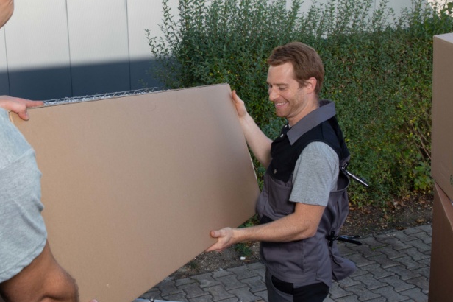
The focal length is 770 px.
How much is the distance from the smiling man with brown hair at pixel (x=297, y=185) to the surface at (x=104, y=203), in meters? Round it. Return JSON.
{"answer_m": 0.9}
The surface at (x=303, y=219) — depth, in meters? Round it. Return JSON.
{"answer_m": 2.8}
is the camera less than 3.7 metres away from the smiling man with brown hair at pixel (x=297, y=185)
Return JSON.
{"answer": true}
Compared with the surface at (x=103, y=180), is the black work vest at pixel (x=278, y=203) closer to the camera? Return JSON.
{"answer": false}
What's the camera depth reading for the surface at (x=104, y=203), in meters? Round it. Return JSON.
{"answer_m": 2.1}
